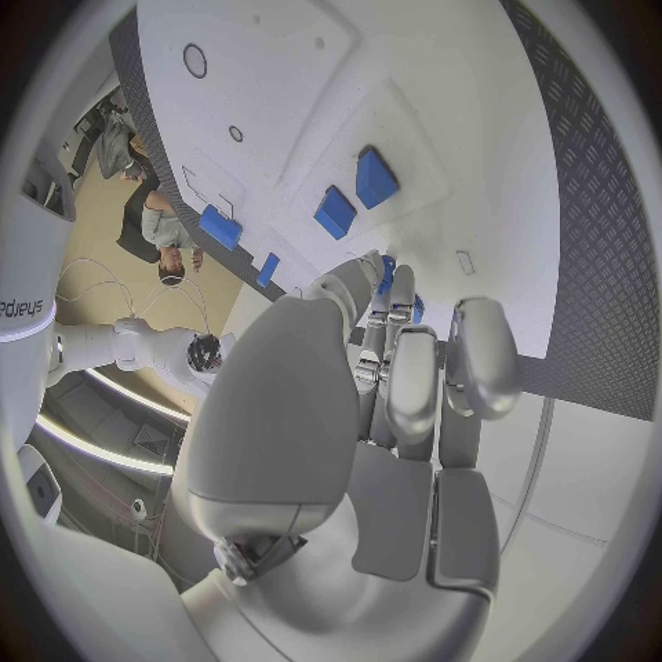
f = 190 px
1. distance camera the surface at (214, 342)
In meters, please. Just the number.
0.344
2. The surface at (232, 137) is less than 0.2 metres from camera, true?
yes
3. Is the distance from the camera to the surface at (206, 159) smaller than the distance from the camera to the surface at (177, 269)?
yes
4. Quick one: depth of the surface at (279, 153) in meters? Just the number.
0.096
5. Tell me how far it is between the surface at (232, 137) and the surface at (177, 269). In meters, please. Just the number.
1.674
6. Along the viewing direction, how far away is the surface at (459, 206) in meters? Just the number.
0.076
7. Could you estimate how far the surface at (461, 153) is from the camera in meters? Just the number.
0.055
